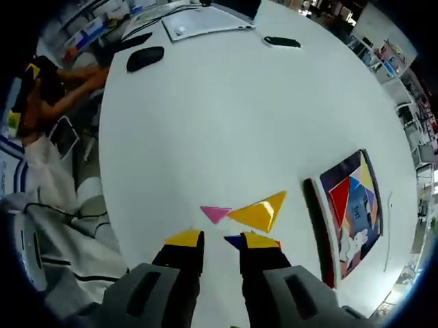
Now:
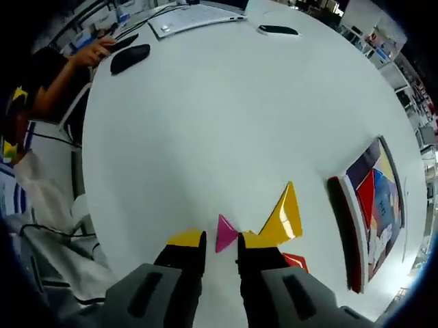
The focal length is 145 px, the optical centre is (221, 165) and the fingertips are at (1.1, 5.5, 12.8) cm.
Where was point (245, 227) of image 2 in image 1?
[228, 222]
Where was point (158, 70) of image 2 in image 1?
[169, 73]
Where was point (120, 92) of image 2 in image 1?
[135, 90]
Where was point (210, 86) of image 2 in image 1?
[215, 93]
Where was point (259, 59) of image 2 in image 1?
[261, 71]
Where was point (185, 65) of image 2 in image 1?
[195, 71]
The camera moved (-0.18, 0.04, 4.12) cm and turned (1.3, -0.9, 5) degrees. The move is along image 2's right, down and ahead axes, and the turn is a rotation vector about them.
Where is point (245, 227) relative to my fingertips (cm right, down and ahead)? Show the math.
Same point in image 1: (228, 222)
Lens distortion: too large to triangulate
Depth by eye ~ 12.4 cm
Right of the camera ~ 2.2 cm
Down from the camera ~ 5.8 cm
Offset = (right, down, depth) - fingertips = (2.2, 5.8, 12.4) - (1.1, 5.5, 12.8) = (1.1, 0.3, -0.4) cm
Between the fingers? yes
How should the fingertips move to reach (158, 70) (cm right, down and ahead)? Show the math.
Same point in image 1: (169, 73)
Lens distortion: too large to triangulate
Depth by eye ~ 18.3 cm
Right of the camera ~ -10.3 cm
Down from the camera ~ -15.4 cm
Offset = (right, down, depth) - fingertips = (-10.3, -15.4, 18.3) - (1.1, 5.5, 12.8) = (-11.4, -20.9, 5.5) cm
Between the fingers? no
